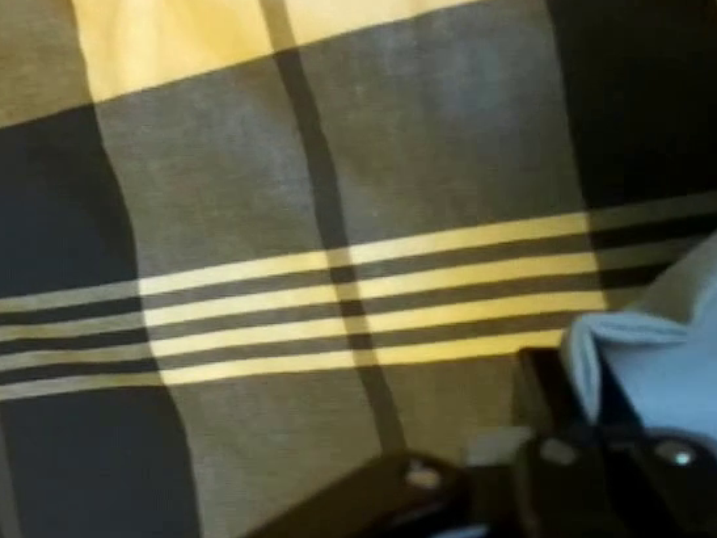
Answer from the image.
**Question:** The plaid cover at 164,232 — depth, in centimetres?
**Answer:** 33 cm

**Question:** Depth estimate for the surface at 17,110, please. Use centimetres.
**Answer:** 35 cm

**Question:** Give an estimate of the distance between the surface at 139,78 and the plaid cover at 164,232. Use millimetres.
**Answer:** 51 mm

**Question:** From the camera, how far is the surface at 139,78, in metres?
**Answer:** 0.32 m

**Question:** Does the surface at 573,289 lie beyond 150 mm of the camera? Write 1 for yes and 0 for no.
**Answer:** 1

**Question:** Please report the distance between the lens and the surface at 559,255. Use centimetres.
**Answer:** 26 cm

